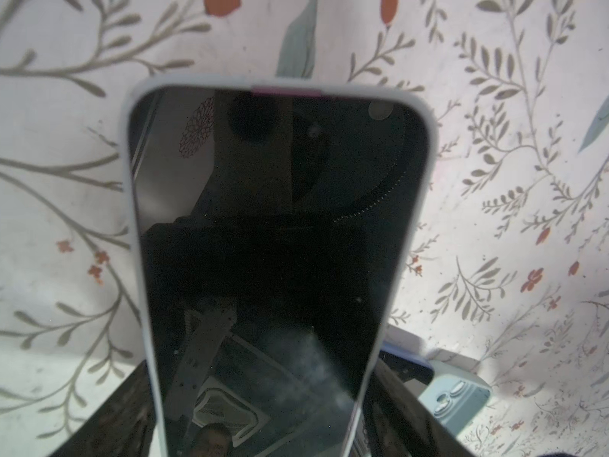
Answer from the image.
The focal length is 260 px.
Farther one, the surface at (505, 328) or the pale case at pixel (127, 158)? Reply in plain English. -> The surface at (505, 328) is the farther one.
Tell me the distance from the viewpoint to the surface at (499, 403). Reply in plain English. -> 251 millimeters from the camera.
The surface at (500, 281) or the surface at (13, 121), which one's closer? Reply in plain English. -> the surface at (13, 121)
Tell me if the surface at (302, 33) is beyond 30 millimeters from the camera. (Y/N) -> Y
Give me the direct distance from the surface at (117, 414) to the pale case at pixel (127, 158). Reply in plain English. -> Straight line: 64 millimeters.
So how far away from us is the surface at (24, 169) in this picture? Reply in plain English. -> Estimated at 54 millimeters.
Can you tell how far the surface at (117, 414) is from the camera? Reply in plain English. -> It's 60 millimeters away.
